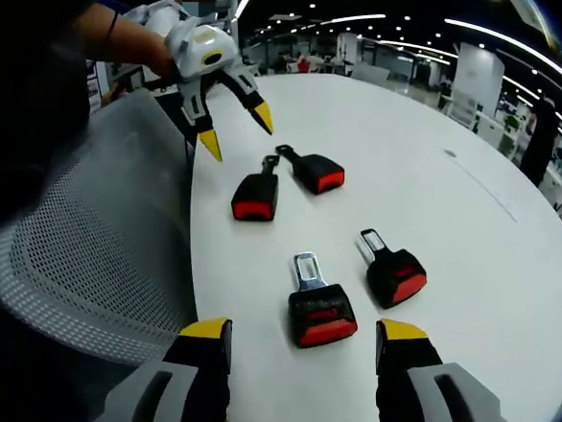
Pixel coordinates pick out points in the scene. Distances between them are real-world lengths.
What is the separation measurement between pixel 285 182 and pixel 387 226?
0.160 metres

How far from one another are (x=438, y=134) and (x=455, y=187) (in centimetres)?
35.2

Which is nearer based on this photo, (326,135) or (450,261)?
(450,261)

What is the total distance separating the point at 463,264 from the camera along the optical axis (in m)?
0.177

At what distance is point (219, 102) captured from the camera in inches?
30.54

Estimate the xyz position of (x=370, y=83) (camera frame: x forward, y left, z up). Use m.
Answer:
(1.179, -0.636, 0.953)

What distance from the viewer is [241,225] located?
247mm

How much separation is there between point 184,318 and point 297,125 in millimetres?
474

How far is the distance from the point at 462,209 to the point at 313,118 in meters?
0.435

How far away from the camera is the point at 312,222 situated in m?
0.245

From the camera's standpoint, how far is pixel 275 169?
333 mm

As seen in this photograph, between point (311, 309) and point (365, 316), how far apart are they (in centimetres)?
5.9

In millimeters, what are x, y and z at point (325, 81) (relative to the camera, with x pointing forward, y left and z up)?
(1132, -279, 873)

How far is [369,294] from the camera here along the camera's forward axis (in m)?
0.172

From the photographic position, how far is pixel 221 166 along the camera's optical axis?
351mm

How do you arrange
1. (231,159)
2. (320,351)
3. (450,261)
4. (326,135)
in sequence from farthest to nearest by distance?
(326,135)
(231,159)
(450,261)
(320,351)

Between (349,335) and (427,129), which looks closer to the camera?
(349,335)

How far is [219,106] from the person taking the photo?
2.303 ft

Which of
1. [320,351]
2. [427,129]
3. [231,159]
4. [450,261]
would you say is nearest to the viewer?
[320,351]

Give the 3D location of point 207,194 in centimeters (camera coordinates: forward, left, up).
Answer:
(29.6, 11.2, 2.6)

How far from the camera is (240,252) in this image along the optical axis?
8.56 inches

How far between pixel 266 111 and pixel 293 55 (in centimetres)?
514.3

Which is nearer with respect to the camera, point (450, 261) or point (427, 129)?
point (450, 261)
